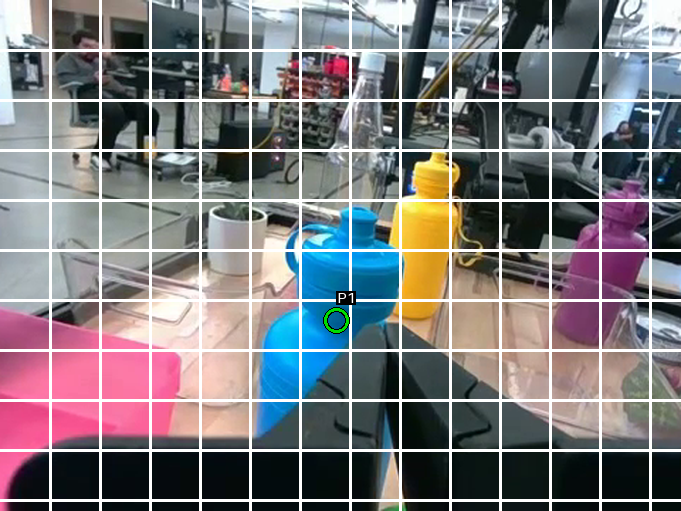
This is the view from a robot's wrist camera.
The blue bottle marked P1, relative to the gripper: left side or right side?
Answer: left
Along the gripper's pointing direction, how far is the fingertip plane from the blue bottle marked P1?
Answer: 7 cm
